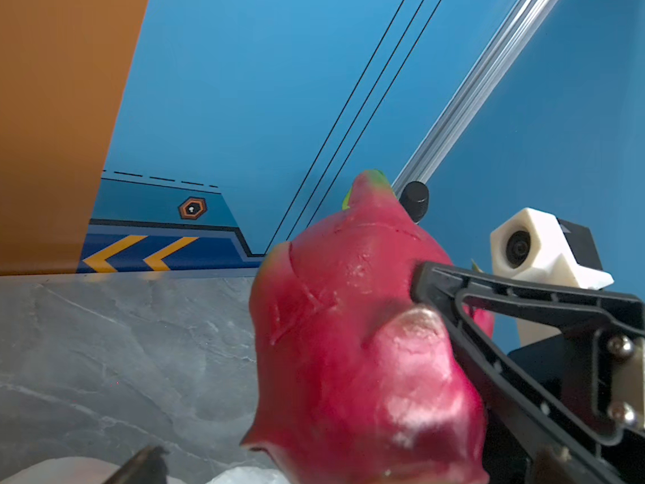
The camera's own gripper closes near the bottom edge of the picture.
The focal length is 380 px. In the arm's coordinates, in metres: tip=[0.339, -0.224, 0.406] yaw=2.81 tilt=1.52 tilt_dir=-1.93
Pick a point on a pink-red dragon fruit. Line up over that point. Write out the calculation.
Pink-red dragon fruit: pixel (351, 357)
Going straight down, the gripper lands at: (340, 478)
Error right in the image ≈ -0.008 m, after correcting for the viewing angle (in raw pixels, the point is right of the landing spot)
Error up in the image ≈ 0.018 m
Image right, in the arm's axes = (cos(yaw), sin(yaw)) = (cos(2.81), sin(2.81)) = (-0.946, 0.326)
Image up, in the arm's axes = (-sin(yaw), cos(yaw)) = (-0.326, -0.946)
Move = error right × image right + error up × image up = -0.008 × (-0.946, 0.326) + 0.018 × (-0.326, -0.946) = (0.002, -0.020) m
Target = tip + move = (0.339, -0.224) + (0.002, -0.020) = (0.341, -0.244) m
Length of the move = √(0.002² + (-0.020)²) = 0.02010 m
Already lined up (within 0.02 m)? 0.02010 ≥ 0.02, so no
